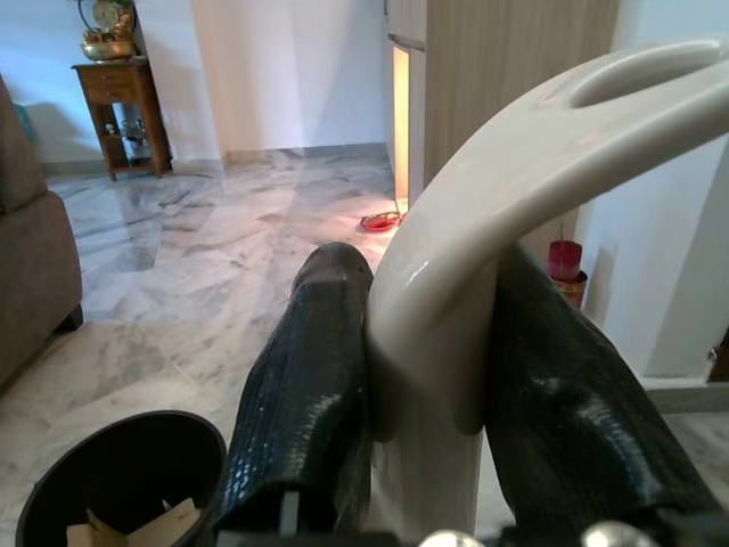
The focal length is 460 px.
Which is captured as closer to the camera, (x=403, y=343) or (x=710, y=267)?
(x=403, y=343)

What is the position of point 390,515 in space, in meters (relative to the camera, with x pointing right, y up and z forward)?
(0.005, -0.047, 0.087)

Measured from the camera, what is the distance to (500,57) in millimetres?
1092

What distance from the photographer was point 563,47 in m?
1.080

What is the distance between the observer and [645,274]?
100.0 centimetres

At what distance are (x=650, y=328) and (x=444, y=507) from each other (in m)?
1.084

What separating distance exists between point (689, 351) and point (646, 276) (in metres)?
0.183

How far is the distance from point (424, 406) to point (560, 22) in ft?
4.020

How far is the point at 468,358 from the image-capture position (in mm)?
66

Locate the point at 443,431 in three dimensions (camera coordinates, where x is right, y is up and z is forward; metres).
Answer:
(0.013, -0.027, 0.075)

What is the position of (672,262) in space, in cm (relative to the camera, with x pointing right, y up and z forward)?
(61.8, 0.4, 92.1)

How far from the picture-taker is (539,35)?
3.511 ft

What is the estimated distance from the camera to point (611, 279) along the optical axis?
1.131m

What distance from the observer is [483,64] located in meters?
1.099

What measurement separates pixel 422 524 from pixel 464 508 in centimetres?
1.5

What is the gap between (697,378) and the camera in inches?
39.95

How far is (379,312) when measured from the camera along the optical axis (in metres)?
0.068

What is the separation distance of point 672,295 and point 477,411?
1.042m

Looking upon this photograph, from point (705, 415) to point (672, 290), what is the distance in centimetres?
35.2

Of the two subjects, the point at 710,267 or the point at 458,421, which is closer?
the point at 458,421
